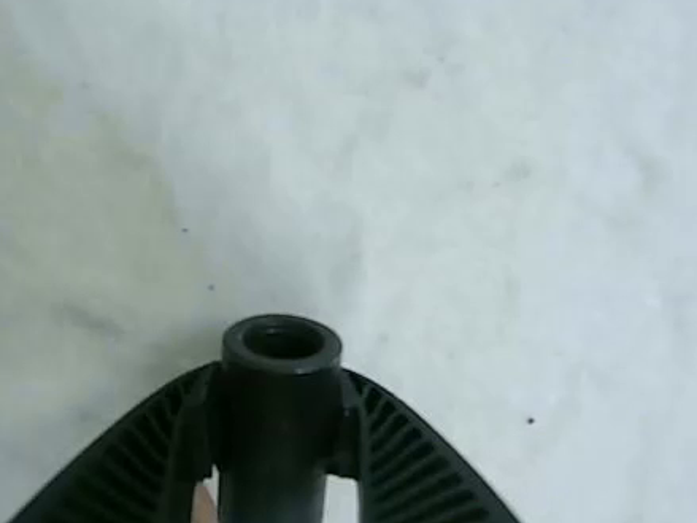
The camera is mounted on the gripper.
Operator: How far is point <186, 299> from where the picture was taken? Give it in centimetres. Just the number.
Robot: 13.0
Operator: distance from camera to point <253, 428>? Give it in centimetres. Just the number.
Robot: 11.3
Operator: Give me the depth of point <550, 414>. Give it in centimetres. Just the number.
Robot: 14.2
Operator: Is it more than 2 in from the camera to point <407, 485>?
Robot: Yes.
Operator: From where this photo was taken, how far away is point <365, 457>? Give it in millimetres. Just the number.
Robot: 102
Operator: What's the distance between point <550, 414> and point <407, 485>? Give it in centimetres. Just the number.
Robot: 5.5
